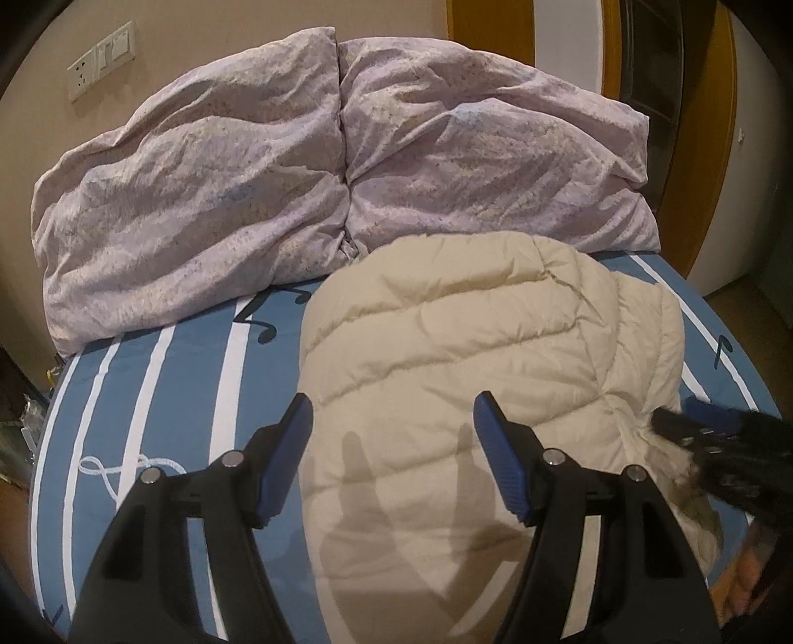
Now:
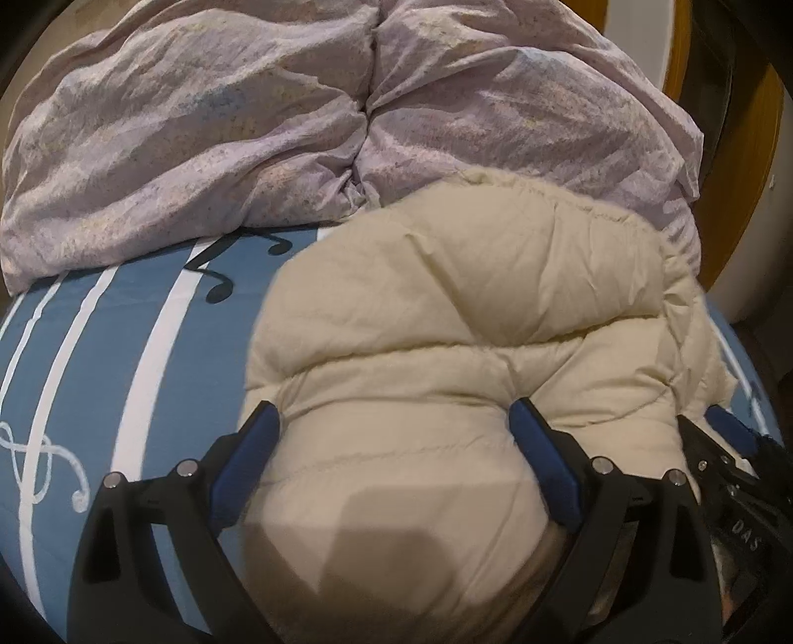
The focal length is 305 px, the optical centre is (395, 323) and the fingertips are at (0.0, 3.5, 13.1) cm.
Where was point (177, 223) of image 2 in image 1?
[221, 288]
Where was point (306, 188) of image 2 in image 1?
[314, 252]
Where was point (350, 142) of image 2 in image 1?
[339, 210]
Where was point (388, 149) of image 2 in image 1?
[368, 212]
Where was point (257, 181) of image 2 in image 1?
[278, 252]
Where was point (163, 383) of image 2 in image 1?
[240, 407]
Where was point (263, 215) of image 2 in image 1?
[286, 275]
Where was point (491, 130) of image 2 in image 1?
[440, 184]
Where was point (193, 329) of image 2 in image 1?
[253, 364]
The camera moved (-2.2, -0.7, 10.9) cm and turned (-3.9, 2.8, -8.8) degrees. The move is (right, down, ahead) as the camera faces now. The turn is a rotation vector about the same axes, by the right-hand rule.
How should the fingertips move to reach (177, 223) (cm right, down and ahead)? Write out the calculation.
In image 1: (221, 288)
Lens distortion: too large to triangulate
Depth by eye ≈ 22.8 cm
Right of the camera ≈ -21.1 cm
Down from the camera ≈ -9.7 cm
Offset = (right, down, depth) - fingertips = (-21.1, -9.7, 22.8) - (0.0, 3.5, 13.1) = (-21.1, -13.2, 9.7) cm
Between the fingers? no
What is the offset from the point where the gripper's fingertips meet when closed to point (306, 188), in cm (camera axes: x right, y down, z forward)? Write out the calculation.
In image 1: (314, 252)
Lens distortion: too large to triangulate
Depth by eye ≈ 24.9 cm
Right of the camera ≈ -8.0 cm
Down from the camera ≈ -12.2 cm
Offset = (right, down, depth) - fingertips = (-8.0, -12.2, 24.9) - (0.0, 3.5, 13.1) = (-8.0, -15.7, 11.8) cm
Between the fingers? no
